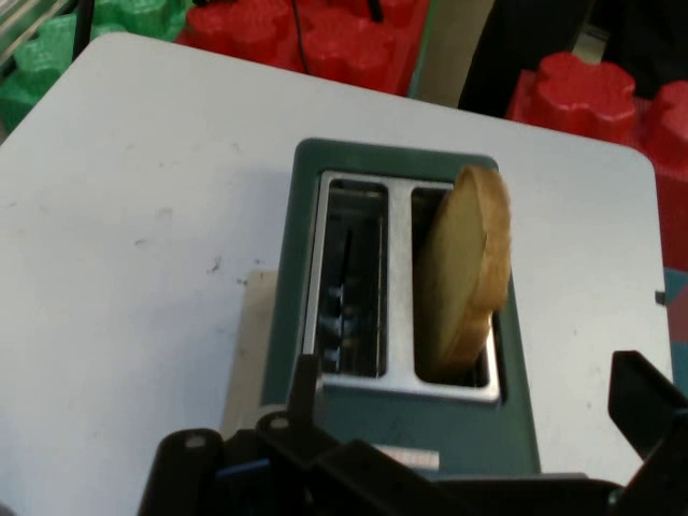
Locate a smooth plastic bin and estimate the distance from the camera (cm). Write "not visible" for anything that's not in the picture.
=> not visible
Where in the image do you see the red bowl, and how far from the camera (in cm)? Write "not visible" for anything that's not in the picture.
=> not visible
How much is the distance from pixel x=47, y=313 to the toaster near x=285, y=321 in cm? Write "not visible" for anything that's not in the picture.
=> 25.5 cm
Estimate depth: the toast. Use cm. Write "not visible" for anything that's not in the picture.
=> 30.7 cm
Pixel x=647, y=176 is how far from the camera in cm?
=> 65.3 cm
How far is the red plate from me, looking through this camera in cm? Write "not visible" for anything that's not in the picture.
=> not visible
